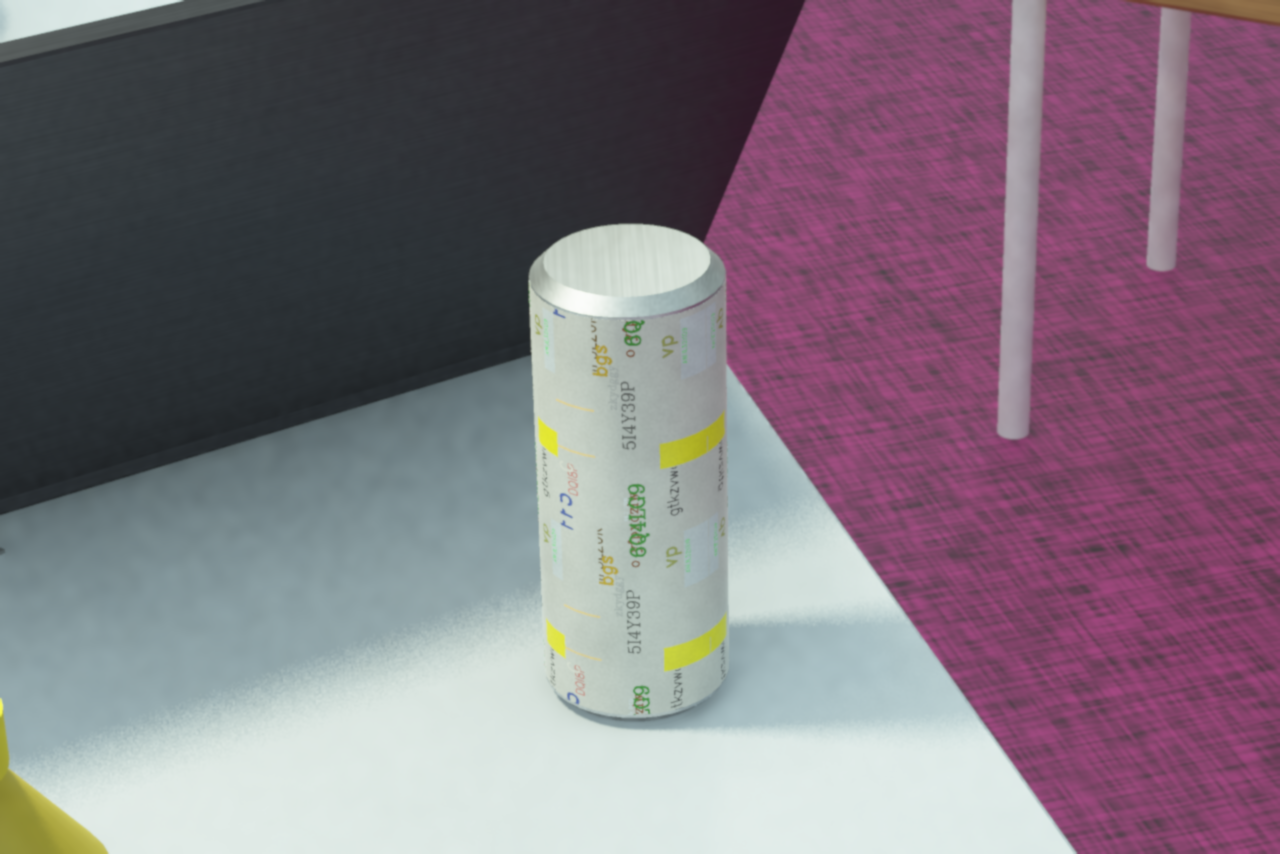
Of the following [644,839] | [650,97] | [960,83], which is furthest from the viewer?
[960,83]

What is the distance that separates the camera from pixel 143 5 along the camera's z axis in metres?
1.43

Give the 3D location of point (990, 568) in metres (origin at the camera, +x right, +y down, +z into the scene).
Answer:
(0.292, 0.118, 2.746)

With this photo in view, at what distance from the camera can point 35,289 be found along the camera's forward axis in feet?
3.11

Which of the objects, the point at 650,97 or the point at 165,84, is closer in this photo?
the point at 165,84

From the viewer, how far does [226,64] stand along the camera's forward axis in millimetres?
905

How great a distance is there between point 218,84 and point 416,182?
10.6 cm

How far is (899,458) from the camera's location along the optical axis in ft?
9.56

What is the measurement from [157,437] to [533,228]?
0.452 feet

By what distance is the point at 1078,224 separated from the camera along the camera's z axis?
333.1 centimetres

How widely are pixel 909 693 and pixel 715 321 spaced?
0.13 meters

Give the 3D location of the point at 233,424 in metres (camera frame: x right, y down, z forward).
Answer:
(-0.132, -0.001, 1.068)

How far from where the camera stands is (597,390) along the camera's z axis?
0.88 m

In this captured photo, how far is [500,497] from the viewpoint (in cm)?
104.5

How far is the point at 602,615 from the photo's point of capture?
2.991 feet

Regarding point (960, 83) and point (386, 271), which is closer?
point (386, 271)

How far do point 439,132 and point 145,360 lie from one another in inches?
4.57

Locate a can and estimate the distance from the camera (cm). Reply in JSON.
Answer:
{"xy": [632, 469], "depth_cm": 88.8}
